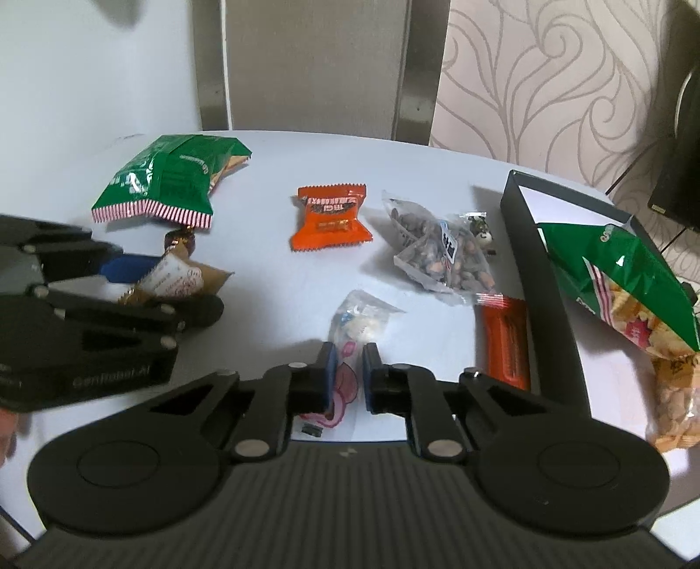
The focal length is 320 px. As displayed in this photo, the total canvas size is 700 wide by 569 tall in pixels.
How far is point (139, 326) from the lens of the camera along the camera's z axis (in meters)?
0.116

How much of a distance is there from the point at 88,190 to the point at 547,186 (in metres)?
0.524

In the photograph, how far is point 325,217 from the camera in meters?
0.233

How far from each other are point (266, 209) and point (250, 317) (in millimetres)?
116

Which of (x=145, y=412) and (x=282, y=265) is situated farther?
(x=282, y=265)

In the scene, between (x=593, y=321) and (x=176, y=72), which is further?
(x=176, y=72)

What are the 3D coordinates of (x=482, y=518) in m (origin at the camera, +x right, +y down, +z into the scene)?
(0.021, 0.037, 0.037)

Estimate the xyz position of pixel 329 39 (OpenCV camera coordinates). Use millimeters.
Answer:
(-25, -339, 382)

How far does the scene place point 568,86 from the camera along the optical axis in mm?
385

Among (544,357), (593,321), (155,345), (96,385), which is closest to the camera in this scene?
(96,385)

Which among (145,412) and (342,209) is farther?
(342,209)

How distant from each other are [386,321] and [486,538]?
16.1 cm

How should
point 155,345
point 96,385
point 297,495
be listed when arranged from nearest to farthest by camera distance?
point 297,495 < point 96,385 < point 155,345

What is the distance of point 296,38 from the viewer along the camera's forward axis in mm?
386

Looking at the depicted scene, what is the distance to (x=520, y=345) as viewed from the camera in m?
0.172

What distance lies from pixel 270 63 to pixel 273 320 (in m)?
0.425

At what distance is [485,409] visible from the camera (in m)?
0.068

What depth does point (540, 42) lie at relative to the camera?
0.351 metres

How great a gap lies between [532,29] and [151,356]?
59.7 cm

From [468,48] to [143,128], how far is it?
646mm

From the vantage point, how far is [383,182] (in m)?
0.318

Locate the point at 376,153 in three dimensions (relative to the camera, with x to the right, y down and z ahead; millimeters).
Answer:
(35, -144, 369)

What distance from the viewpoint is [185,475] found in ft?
0.145
